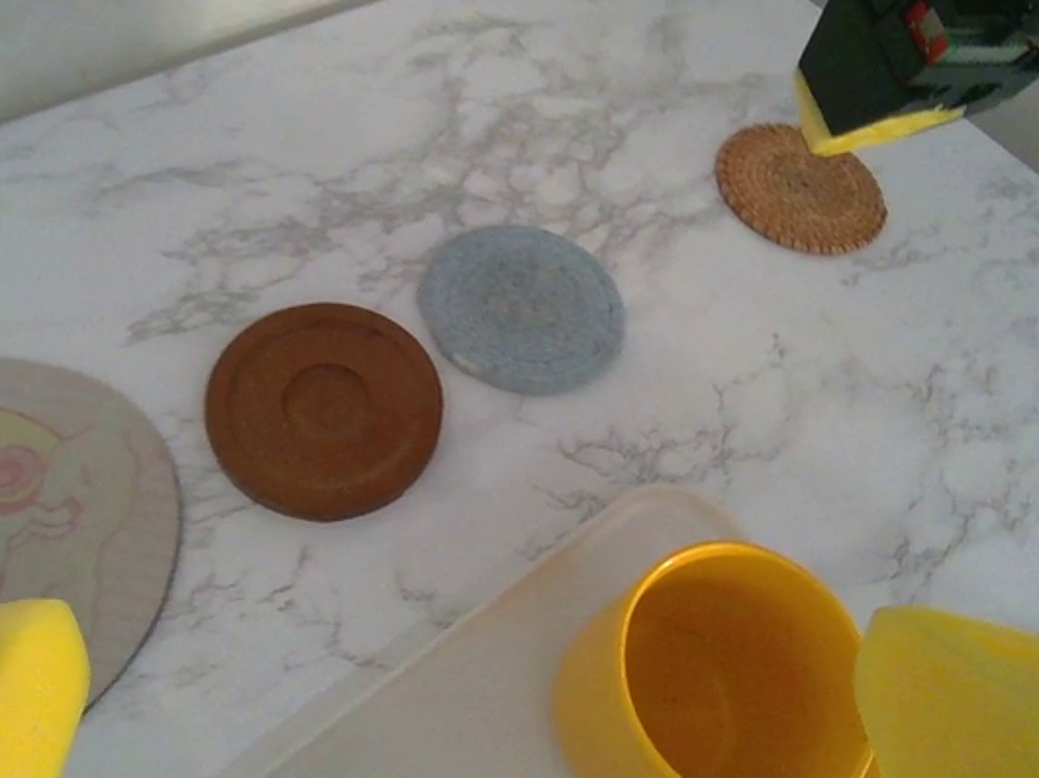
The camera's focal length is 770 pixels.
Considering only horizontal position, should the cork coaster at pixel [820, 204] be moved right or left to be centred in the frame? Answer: Left.
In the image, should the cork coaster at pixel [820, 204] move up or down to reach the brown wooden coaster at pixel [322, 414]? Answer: Down.
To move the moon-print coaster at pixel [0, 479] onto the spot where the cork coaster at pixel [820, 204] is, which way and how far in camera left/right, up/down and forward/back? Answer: Right 41.7 cm, then up 15.5 cm, then forward 14.2 cm.
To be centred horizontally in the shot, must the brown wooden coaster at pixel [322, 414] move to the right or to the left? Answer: Right.
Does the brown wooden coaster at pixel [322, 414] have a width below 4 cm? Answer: No.
